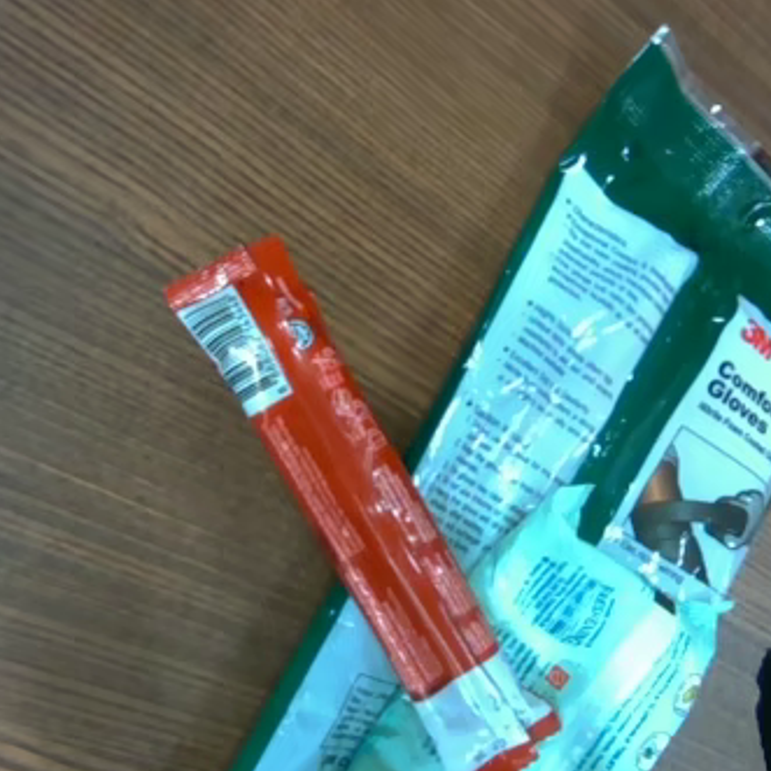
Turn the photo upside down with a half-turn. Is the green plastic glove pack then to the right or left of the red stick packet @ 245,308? left
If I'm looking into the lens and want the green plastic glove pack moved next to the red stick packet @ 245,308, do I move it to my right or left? right
